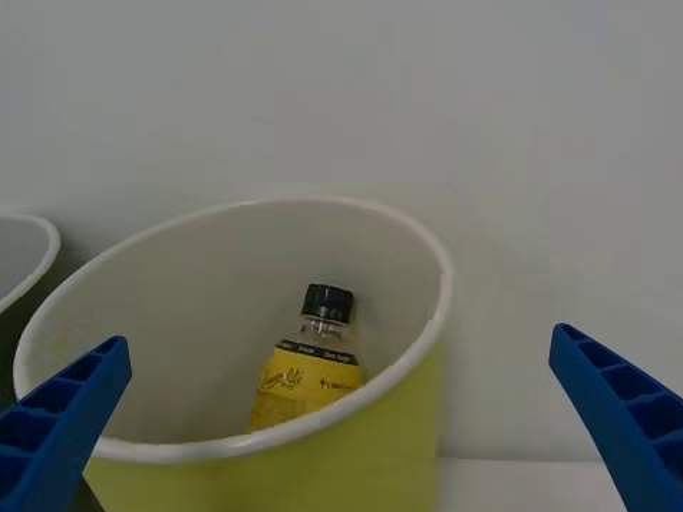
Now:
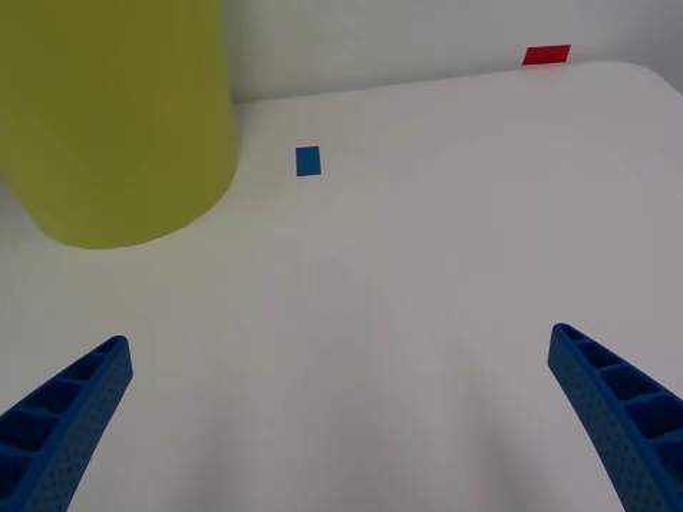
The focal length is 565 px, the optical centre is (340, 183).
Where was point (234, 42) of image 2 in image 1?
[438, 398]
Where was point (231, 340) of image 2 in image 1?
out of view
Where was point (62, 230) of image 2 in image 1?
out of view
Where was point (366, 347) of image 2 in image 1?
out of view
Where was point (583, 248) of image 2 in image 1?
out of view
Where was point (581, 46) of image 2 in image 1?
out of view
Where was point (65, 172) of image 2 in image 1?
out of view
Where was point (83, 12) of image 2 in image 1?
out of view
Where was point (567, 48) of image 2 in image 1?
out of view
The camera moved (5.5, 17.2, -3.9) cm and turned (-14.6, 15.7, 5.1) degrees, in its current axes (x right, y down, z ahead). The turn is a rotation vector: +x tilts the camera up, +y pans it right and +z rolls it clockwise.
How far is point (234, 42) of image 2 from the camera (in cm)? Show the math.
In image 1: (438, 398)
Lens distortion: small
With the camera's turn undone = (438, 398) rotated by (14.6, -15.7, -5.1) degrees = (291, 240)
Disparity in y = 240 - 42 = 198 px
Pixels from centre = 240 - 183 = 57 px
Depth = (focal length * move down - pixels from centre * move ahead) / disparity = (565 * 17.2 - 57 * (-3.9)) / 198 = (9718 - (-222.3)) / 198 = 9940.3 / 198 = 50.2 cm
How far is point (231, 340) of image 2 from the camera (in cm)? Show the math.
In image 1: out of view, so can't triangulate
Depth ~ 32.1 cm
